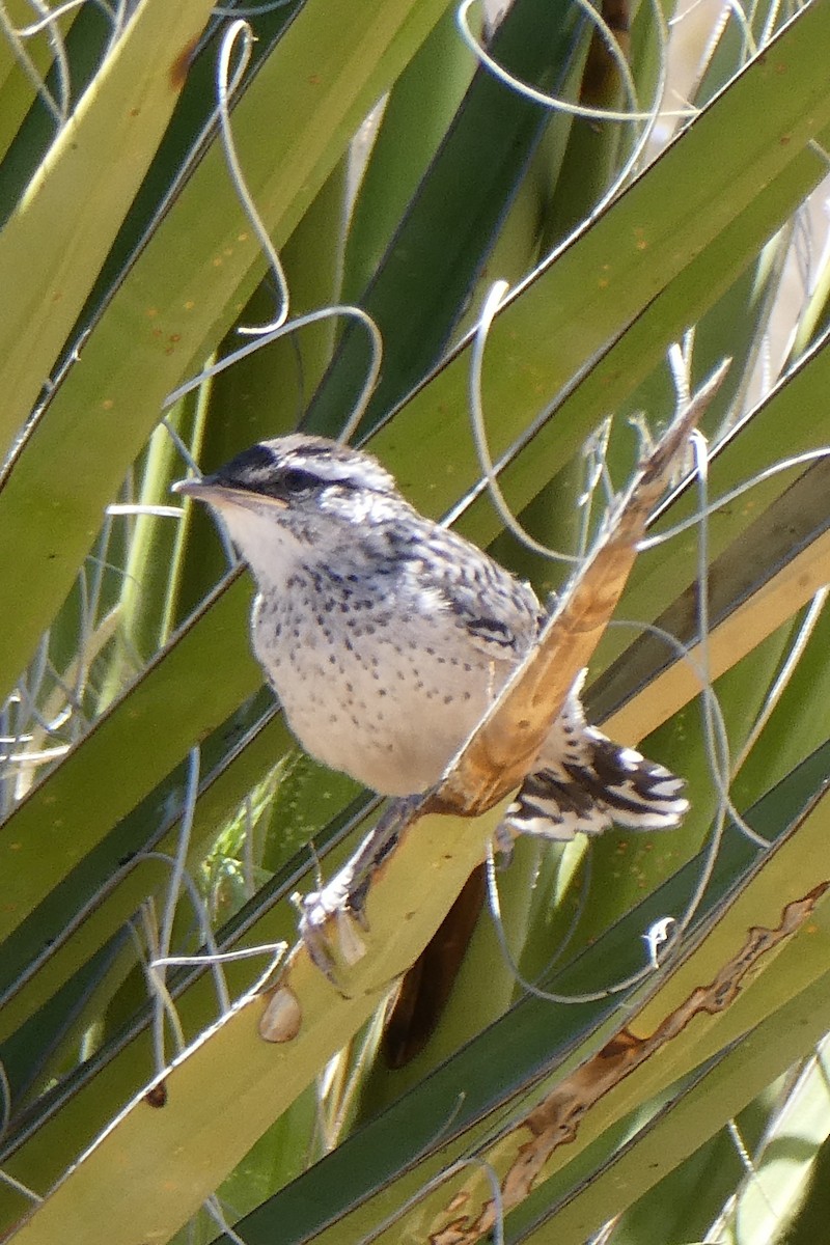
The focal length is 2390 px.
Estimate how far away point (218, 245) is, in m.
0.37
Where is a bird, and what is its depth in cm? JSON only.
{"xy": [407, 667], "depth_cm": 45.0}
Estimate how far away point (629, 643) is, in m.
0.44
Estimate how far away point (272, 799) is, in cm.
54.0
